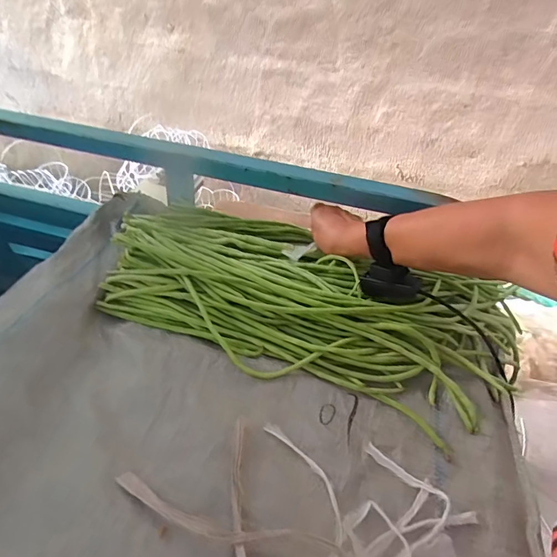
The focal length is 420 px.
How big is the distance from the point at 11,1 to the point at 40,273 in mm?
1859

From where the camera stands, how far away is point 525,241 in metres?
0.36

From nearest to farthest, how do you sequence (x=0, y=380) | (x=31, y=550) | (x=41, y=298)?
(x=31, y=550) → (x=0, y=380) → (x=41, y=298)

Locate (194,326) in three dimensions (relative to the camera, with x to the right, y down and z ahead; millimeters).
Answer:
(-107, 61, 530)

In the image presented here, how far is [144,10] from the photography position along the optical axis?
5.523ft

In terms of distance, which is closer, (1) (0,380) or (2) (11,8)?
(1) (0,380)

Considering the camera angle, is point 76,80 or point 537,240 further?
point 76,80

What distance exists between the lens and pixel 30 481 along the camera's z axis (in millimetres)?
389

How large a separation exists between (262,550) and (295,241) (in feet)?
1.41

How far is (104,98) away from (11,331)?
1.75m

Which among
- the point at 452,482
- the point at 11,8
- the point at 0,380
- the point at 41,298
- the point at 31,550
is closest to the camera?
the point at 31,550

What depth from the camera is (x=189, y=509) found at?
0.37 metres

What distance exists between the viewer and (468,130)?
1836 millimetres

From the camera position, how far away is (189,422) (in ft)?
1.43

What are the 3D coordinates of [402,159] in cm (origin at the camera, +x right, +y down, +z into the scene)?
(56.8, -54.5, 191.8)

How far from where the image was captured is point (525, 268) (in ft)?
1.22

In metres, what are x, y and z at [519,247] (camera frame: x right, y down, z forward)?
(0.210, -0.027, 0.364)

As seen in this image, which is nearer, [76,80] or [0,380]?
[0,380]

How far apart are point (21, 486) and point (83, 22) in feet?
6.32

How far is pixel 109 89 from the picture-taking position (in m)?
1.89

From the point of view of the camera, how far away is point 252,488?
0.39m

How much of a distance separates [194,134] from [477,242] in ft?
5.68

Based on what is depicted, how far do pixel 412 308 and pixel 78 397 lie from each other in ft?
1.33
